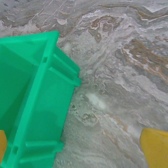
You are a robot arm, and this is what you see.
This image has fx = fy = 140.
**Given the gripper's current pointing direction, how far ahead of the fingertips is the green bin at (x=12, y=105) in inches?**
4.8 in.

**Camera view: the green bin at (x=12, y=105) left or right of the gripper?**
Left.

